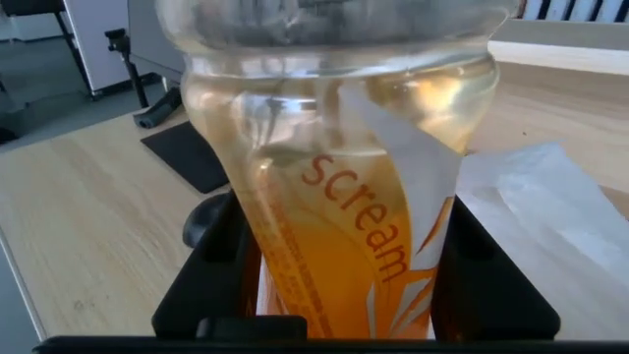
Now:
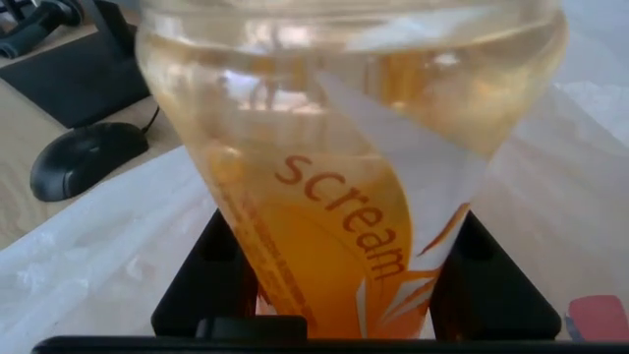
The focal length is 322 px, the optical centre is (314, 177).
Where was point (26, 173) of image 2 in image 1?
[173, 224]
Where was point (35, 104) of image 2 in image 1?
[172, 169]
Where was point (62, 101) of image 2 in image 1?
[192, 170]
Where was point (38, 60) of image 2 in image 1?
[170, 133]
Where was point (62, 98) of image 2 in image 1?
[192, 167]
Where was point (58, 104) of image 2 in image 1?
[189, 172]
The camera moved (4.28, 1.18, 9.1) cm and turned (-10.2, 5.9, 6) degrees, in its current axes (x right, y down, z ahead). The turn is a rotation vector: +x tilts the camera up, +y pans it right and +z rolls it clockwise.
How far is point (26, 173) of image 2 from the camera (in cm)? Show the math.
Same point in image 1: (173, 224)
Lens distortion: small
With the camera's turn undone = (173, 224) rotated by (10.2, -5.9, -6) degrees = (137, 184)
Parallax in x = 137 - 26 = 111 px
Pixels from centre = 137 - 314 = -177 px
Depth = (focal length * move right - pixels from centre * move ahead) / parallax = (322 * 4.28 - (-177) * 9.1) / 111 = (1378.16 - (-1610.7)) / 111 = 2988.86 / 111 = 26.9 cm
